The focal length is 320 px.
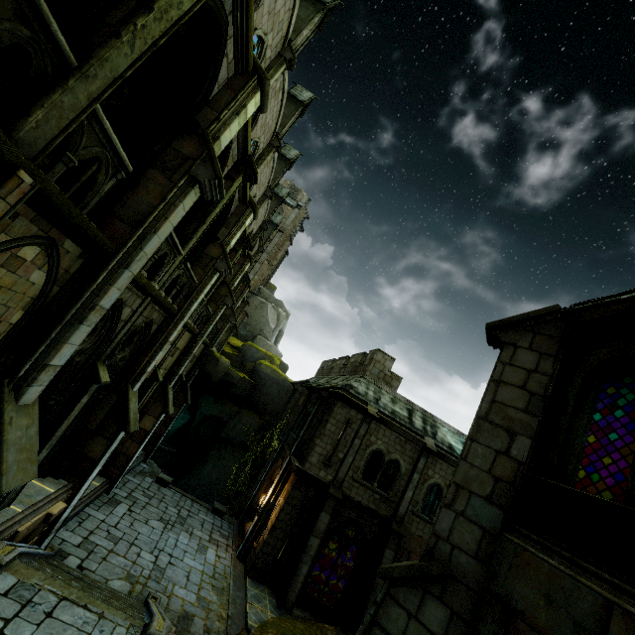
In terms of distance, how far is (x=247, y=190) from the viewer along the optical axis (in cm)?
1253

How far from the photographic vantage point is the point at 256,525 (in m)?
16.8

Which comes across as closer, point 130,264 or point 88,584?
point 130,264

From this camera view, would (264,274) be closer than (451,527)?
No

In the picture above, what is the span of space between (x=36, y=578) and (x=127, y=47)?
10352 mm

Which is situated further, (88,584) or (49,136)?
(88,584)

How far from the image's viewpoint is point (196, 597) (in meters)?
12.2

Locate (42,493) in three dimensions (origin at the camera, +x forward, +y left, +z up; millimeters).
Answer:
(9109, 7900, -5053)

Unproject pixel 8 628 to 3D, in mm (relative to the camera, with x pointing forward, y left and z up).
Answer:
(5770, 5616, -5652)

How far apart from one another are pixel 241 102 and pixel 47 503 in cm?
1199

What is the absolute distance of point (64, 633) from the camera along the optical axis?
20.4ft

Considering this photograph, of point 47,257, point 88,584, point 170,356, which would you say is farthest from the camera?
point 170,356

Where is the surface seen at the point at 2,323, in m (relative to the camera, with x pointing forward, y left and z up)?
(5.03, 4.99, -0.10)

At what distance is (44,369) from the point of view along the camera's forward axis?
573 centimetres

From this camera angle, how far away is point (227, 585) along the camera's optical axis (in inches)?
548

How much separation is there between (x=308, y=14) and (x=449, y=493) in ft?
68.6

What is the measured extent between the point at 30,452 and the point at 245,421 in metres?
22.3

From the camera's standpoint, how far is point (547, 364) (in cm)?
502

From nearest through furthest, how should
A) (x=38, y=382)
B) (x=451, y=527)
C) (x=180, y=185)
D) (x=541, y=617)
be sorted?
1. (x=541, y=617)
2. (x=451, y=527)
3. (x=38, y=382)
4. (x=180, y=185)

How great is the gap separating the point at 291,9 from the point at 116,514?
23.9m

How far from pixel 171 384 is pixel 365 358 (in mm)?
12163

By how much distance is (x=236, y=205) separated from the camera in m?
13.2

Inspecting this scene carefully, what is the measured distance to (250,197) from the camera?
13.3 meters
